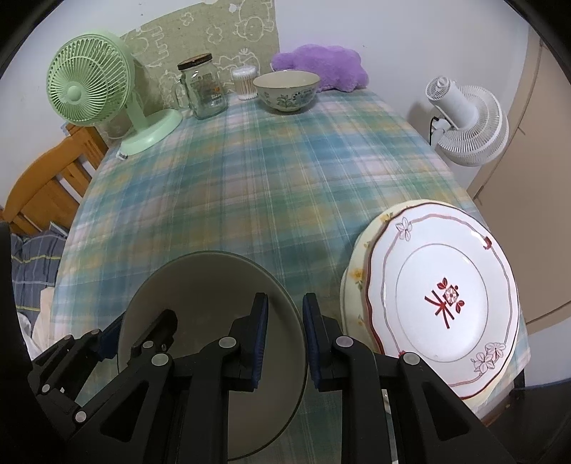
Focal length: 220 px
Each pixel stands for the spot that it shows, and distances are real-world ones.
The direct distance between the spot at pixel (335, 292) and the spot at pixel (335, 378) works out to 5.4 inches.
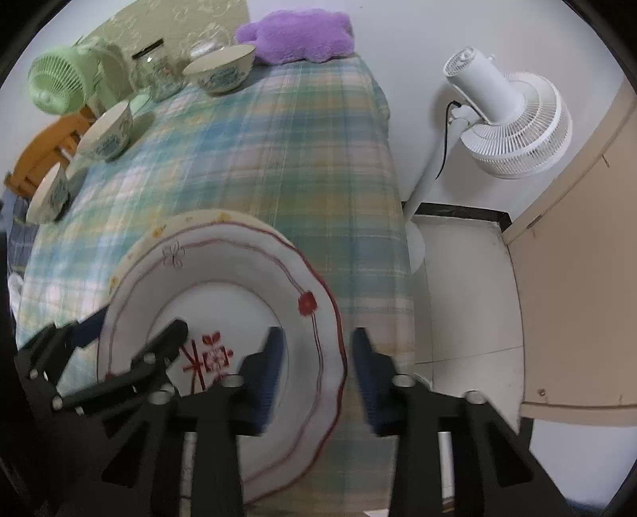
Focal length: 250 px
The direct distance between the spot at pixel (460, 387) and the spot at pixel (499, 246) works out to 27.6 inches.
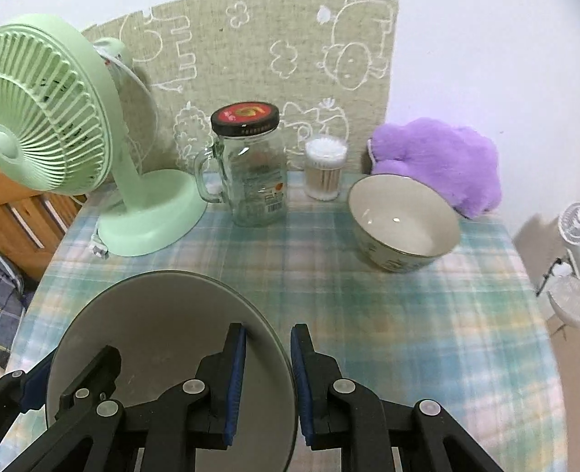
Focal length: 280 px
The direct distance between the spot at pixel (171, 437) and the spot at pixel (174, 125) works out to 16.7 inches.
